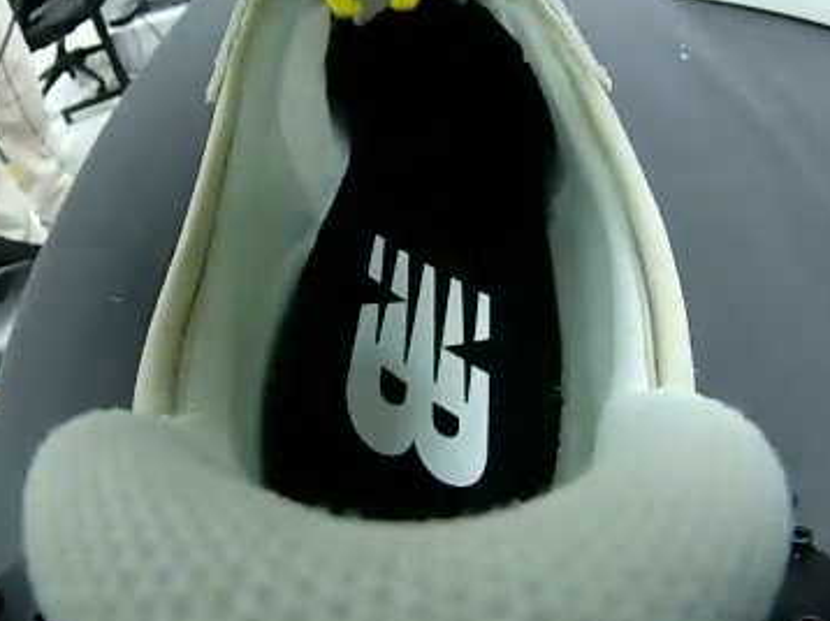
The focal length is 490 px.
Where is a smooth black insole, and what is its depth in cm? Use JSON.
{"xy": [413, 383], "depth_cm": 9.8}
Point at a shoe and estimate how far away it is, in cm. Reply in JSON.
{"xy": [434, 286], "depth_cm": 11.2}
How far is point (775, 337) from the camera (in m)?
0.14
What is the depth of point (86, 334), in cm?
14.8
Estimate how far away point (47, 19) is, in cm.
134.5
